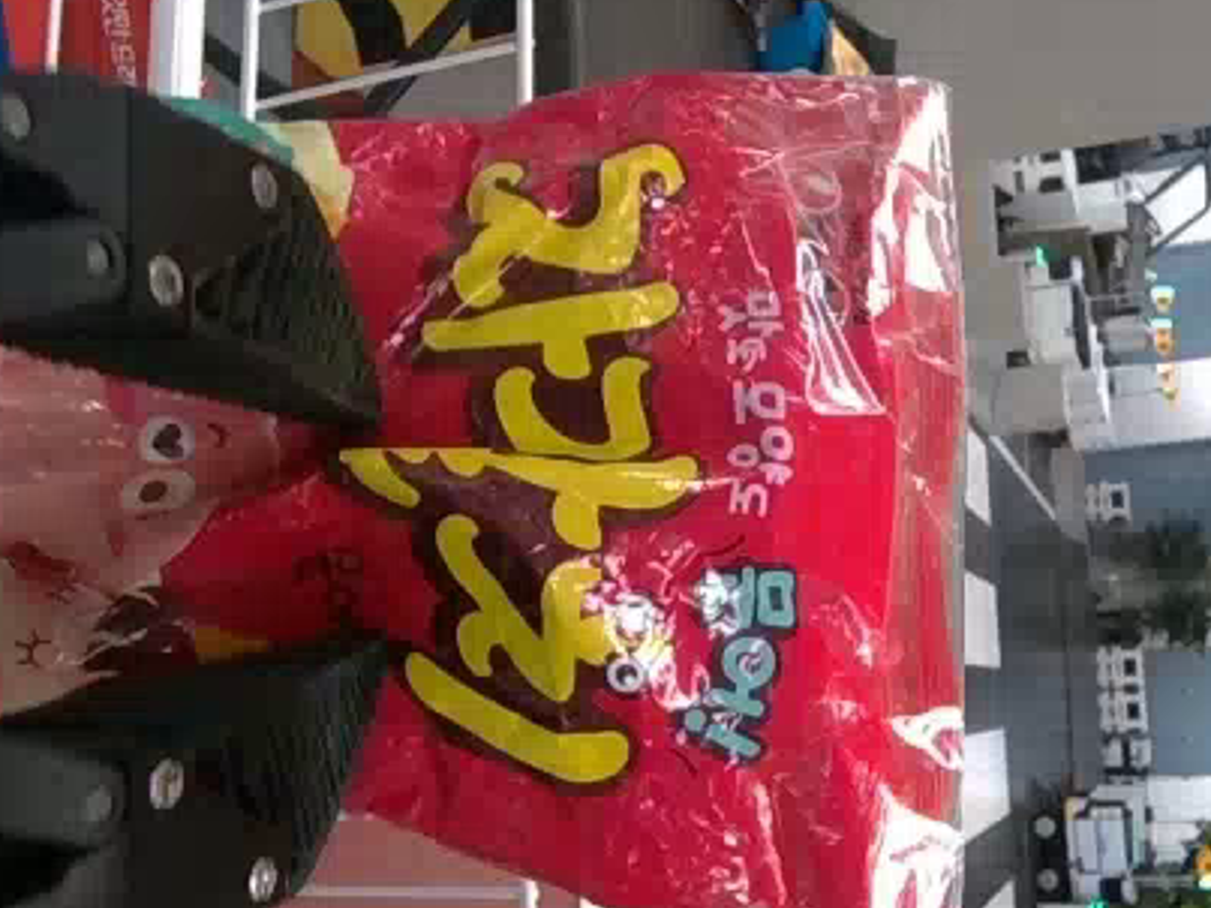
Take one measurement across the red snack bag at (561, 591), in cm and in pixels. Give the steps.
Actual size ≈ 10.5 cm
Edges: (561, 97), (561, 882)
Size in the image = 882 − 97 = 785 px
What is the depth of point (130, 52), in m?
0.298
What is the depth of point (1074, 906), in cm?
665.9
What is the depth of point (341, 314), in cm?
15.1
